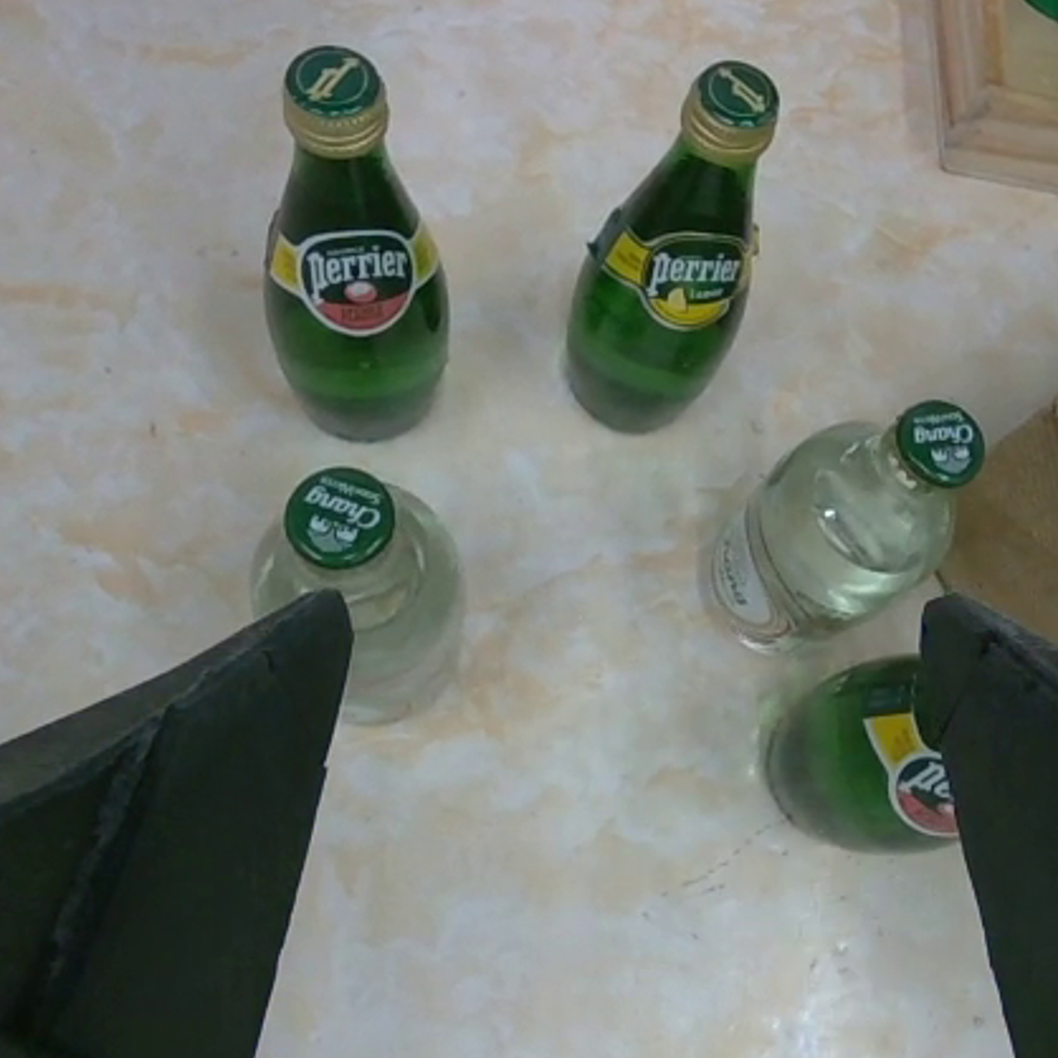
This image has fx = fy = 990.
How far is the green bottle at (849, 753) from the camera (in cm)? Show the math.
Physical span ≈ 6.0 cm
Endpoints: (832, 680), (874, 852)
Span in the image = √((874 - 832)² + (852 - 680)²) = 177 px
Depth = focal length · physical span / span in the image = 990 · 6.0 / 177 = 33.6 cm
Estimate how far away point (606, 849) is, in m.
0.386
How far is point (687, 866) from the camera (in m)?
0.389
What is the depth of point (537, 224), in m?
0.481
